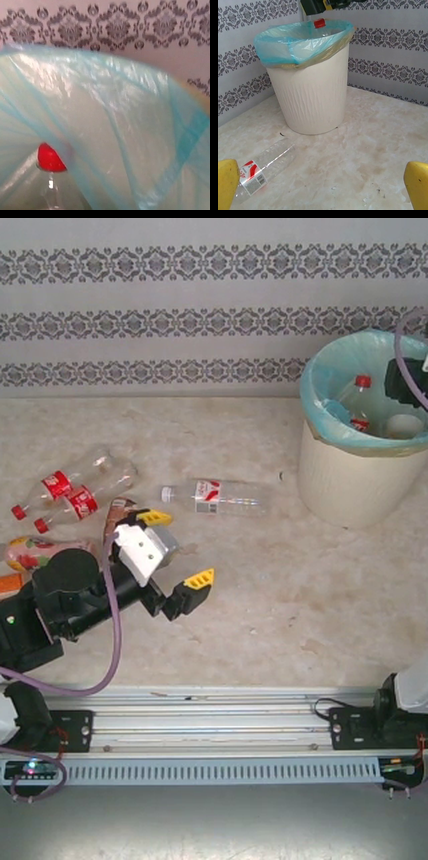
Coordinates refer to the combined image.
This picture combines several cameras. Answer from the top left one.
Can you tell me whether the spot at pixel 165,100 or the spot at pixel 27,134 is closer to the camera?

Pretty sure it's the spot at pixel 165,100.

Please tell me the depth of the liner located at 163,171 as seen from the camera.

The depth is 0.218 metres.

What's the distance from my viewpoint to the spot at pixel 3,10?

The spot at pixel 3,10 sits about 0.357 metres away.

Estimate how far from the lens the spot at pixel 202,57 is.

Depth: 0.436 metres.

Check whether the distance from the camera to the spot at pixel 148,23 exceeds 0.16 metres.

yes

